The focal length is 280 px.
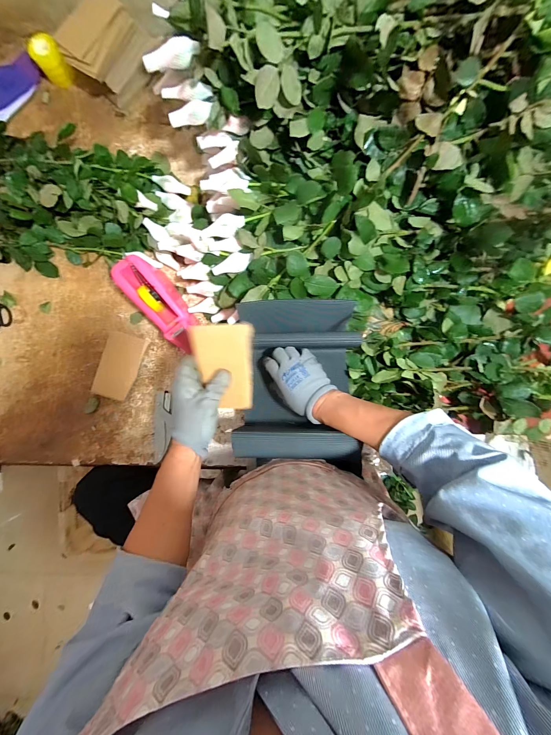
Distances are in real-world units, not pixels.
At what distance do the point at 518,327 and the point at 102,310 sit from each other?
887mm

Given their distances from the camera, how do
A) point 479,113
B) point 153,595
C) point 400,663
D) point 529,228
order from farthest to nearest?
point 529,228, point 479,113, point 153,595, point 400,663

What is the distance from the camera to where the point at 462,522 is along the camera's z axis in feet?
0.794

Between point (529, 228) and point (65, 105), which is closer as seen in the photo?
point (529, 228)

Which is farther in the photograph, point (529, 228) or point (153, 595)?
point (529, 228)

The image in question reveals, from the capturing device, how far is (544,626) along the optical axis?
166 mm

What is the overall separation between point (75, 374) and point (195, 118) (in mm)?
561

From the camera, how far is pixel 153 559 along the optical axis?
1.137ft

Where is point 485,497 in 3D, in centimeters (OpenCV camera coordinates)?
(19.7, 12.2, 26.3)

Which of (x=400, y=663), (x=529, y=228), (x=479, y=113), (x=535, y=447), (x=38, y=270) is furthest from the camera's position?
(x=535, y=447)

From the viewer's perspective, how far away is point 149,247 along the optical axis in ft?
2.004

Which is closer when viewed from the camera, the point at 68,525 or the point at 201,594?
the point at 201,594

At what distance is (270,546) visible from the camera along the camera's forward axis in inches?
10.75

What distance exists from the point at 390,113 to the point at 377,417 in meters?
0.514

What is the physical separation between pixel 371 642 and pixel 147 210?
0.716 meters

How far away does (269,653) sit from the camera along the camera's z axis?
0.547 ft

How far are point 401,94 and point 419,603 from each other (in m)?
0.631

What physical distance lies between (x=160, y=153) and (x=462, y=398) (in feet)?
2.801

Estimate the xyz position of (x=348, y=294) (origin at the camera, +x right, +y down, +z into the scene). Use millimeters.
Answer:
(137, -138, 530)

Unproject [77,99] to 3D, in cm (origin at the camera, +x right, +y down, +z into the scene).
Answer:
(-46.8, -63.4, 66.2)

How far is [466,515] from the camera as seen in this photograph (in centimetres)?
25.3

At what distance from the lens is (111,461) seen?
61.4 cm

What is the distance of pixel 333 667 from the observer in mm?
158
